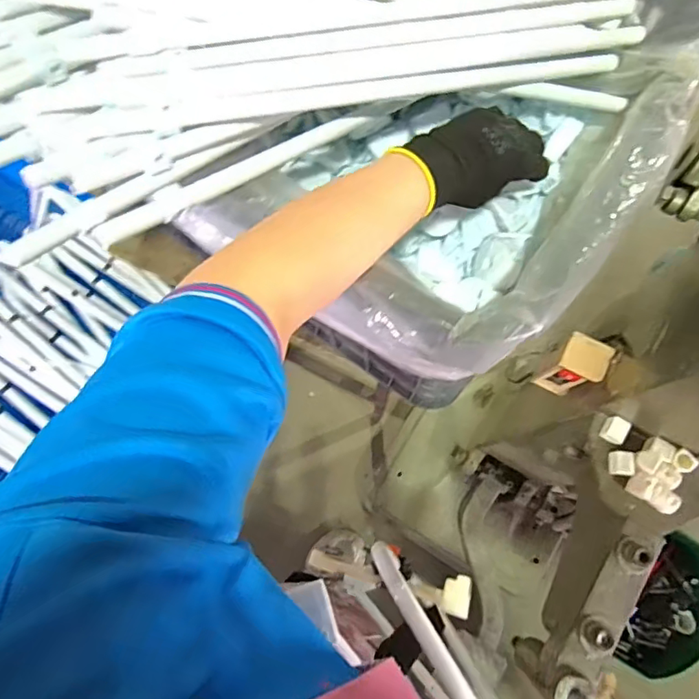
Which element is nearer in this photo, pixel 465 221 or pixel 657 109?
pixel 657 109

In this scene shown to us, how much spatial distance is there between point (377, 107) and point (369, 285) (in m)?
0.229

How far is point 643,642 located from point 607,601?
0.433 ft

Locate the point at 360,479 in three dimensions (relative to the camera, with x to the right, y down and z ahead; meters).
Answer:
(0.029, 0.350, 1.406)

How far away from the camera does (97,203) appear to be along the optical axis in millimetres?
393

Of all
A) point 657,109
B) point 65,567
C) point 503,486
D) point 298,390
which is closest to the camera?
point 65,567

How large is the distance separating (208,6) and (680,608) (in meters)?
0.758

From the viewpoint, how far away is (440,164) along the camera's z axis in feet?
1.336

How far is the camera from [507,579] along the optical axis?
4.086ft

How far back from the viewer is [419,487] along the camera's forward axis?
131.1 cm

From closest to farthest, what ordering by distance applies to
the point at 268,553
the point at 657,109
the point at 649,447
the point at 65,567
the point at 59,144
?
the point at 65,567 < the point at 59,144 < the point at 657,109 < the point at 649,447 < the point at 268,553

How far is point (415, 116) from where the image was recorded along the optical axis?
595mm

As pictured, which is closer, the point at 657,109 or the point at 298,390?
the point at 657,109

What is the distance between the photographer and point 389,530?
4.451 ft

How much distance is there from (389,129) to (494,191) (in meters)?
0.199

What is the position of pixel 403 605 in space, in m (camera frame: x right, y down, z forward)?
(0.047, 0.220, 0.448)

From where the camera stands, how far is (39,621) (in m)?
0.155

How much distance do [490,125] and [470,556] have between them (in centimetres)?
101.0

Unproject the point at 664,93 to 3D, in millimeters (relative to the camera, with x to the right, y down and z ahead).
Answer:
(269, -219, 445)

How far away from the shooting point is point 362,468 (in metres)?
1.417

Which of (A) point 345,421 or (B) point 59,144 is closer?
(B) point 59,144

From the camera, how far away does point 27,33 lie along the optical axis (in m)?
0.433

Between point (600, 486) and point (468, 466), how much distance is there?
2.259ft
